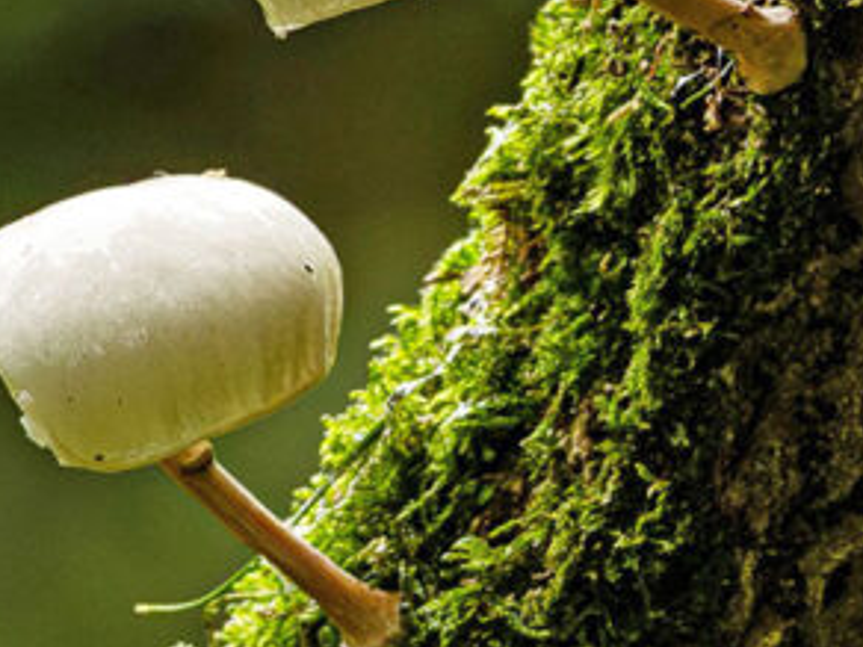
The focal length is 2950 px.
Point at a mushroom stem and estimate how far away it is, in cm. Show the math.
Location: (291, 556)
Opposite edges: (175, 456), (394, 642)
Size in the image = √((394 − 175)² + (642 − 456)²) = 287 px
Real size ≈ 2.7 cm
Distance = focal length × real size ÷ size in the image = 2950 × 2.7 ÷ 287 = 27.8 cm
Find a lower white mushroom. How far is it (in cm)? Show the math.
Location: (166, 344)
Opposite edges: (25, 220), (397, 604)
Size in the image = √((397 − 25)² + (604 − 220)²) = 535 px
Real size ≈ 4.7 cm
Distance = focal length × real size ÷ size in the image = 2950 × 4.7 ÷ 535 = 25.9 cm
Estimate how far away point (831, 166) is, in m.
0.26
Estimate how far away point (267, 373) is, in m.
0.26
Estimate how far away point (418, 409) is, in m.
0.29
